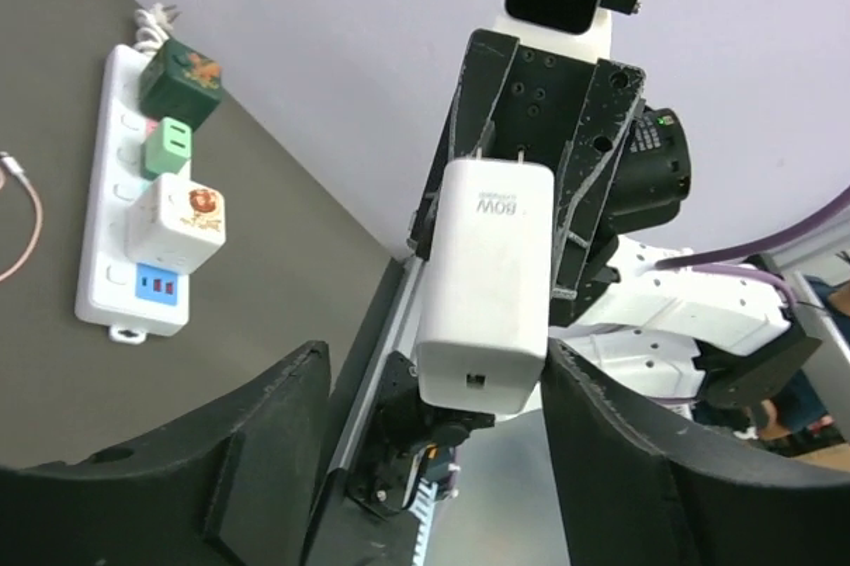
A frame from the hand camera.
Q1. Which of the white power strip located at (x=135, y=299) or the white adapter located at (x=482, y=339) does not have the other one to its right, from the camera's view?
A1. the white adapter

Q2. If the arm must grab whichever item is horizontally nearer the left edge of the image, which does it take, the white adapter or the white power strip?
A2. the white power strip

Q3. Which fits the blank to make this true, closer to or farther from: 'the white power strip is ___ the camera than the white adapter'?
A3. farther from

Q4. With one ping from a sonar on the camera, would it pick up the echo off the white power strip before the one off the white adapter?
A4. no

